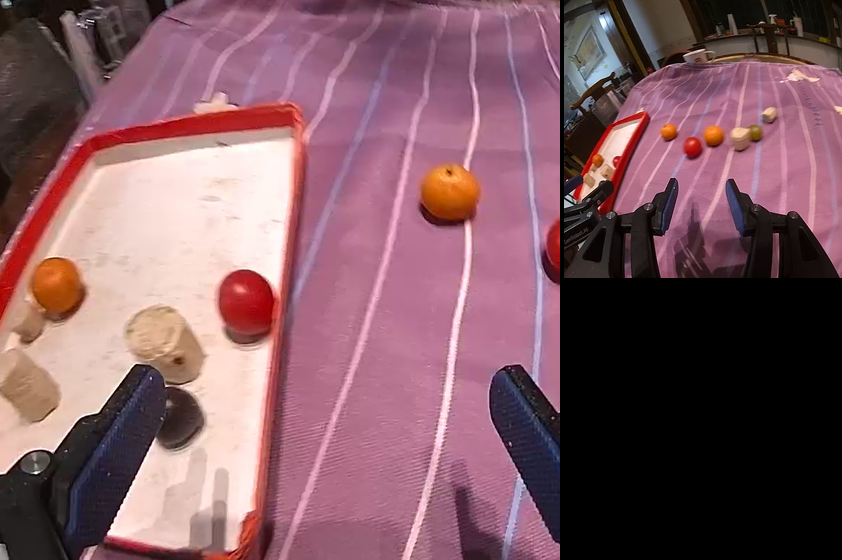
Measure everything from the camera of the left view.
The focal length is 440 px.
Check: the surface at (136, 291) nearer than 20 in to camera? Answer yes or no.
yes
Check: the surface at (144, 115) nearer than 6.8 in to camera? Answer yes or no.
no
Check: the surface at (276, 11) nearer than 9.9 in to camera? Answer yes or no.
no
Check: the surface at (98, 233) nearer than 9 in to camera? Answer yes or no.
no
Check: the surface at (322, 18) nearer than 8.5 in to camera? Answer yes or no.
no
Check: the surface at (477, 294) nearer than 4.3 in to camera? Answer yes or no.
no
